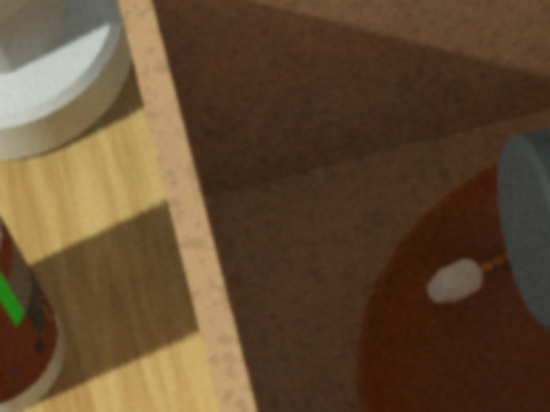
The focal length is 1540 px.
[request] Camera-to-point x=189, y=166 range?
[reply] 489 mm
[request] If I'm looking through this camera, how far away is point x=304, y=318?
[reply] 643 mm
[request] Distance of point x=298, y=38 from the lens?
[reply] 580 mm
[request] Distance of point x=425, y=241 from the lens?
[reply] 597 mm
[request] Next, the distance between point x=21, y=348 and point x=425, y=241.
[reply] 161 mm
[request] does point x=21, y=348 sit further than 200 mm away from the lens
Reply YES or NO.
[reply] YES
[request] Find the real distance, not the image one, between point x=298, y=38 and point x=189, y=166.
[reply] 109 mm
